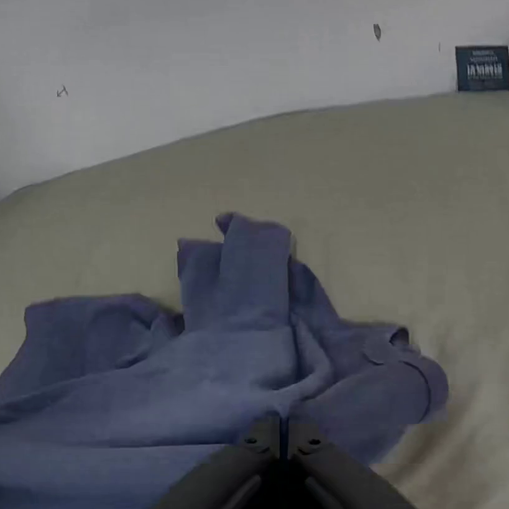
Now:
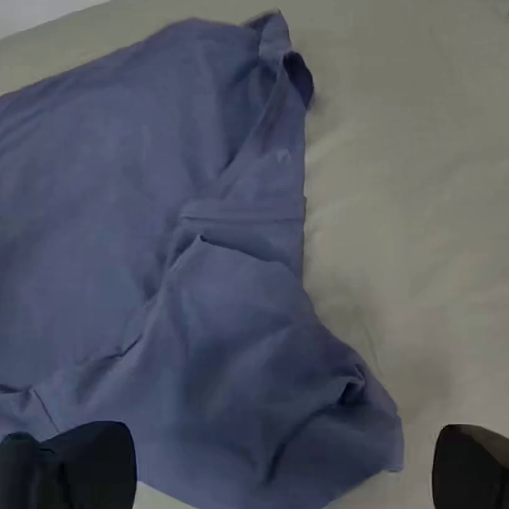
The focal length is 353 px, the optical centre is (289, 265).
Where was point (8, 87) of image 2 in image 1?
[62, 267]
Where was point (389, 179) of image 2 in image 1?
out of view
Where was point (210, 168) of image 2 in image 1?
hidden
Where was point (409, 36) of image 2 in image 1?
out of view
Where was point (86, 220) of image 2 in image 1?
out of view
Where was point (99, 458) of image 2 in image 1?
on the gripper
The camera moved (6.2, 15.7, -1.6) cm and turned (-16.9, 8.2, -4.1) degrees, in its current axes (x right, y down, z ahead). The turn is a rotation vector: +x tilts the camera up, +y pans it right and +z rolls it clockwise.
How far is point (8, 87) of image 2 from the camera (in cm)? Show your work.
Same point in image 1: (62, 267)
Lens distortion: too large to triangulate
Depth ≈ 46.0 cm
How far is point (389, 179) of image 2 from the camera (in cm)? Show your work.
Same point in image 1: out of view, so can't triangulate
Depth ≈ 26.1 cm
